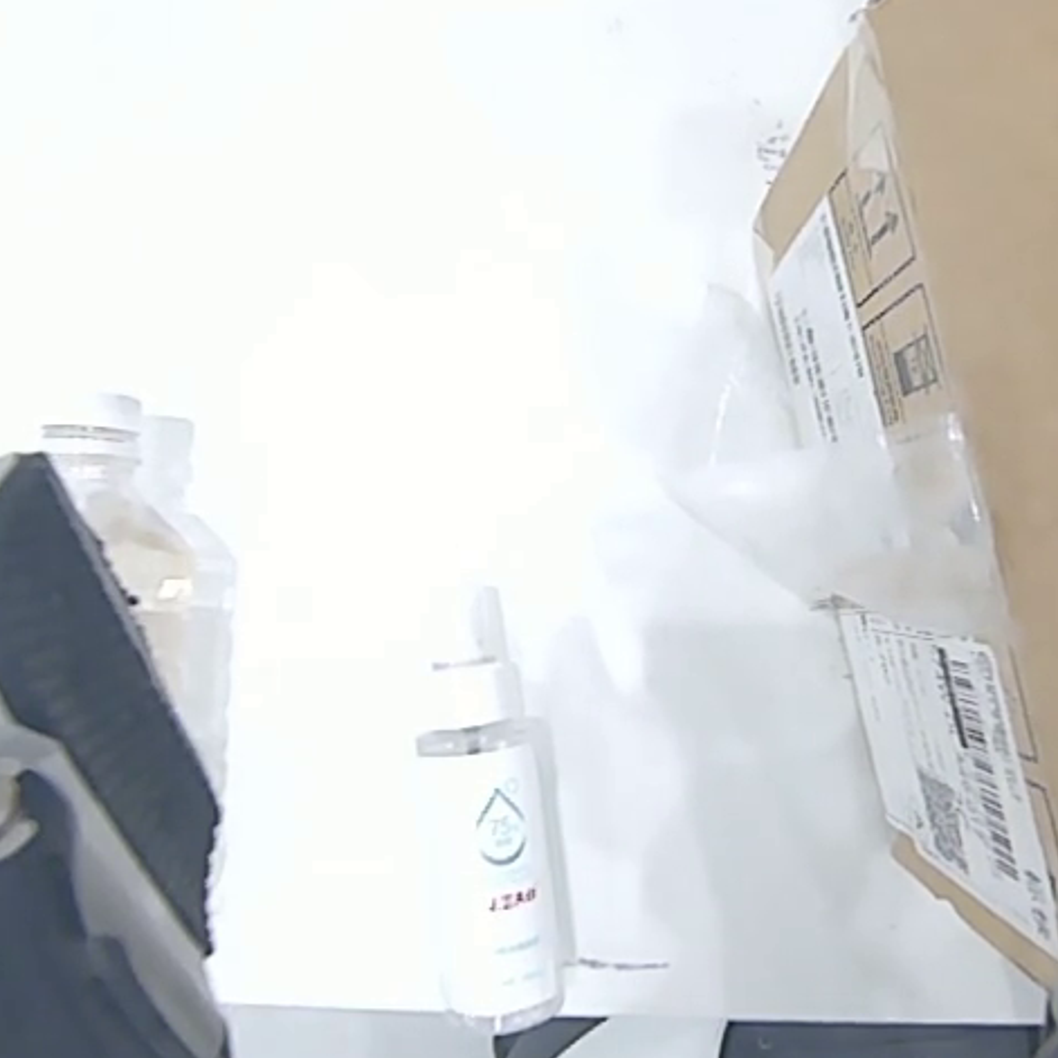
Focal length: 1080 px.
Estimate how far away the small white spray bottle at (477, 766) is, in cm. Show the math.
True size ≈ 13.7 cm
Edge pixels: (453, 601), (516, 1032)
Size in the image = √((516 − 453)² + (1032 − 601)²) = 436 px
Distance = focal length × true size ÷ size in the image = 1080 × 13.7 ÷ 436 = 33.9 cm
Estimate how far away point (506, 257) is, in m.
0.387
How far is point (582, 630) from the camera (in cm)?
38.1
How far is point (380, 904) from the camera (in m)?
0.370
